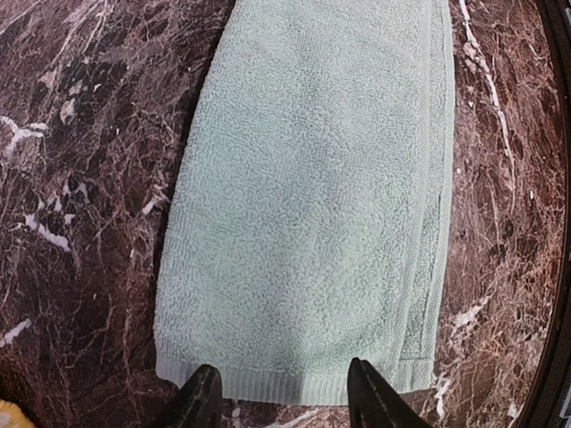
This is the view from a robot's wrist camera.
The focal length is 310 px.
Question: Tell me the distance from the camera to the point at (x=495, y=174).
Answer: 5.9 inches

Question: does the point at (x=543, y=231) sit further than 3 inches away from the lens
(yes/no)
Answer: Yes

Question: How far off is the point at (x=362, y=32) from whoever took this picture?
Answer: 5.9 inches

Question: How far from the point at (x=495, y=174) is the point at (x=362, y=32)?
Answer: 4.5 inches

Question: The point at (x=302, y=258) and the point at (x=543, y=231): distance?
Answer: 6.4 inches

Question: Guess how far the point at (x=349, y=355) is from the lens.
Answer: 5.2 inches

Question: Depth to the point at (x=302, y=258), please.
Answer: 5.3 inches

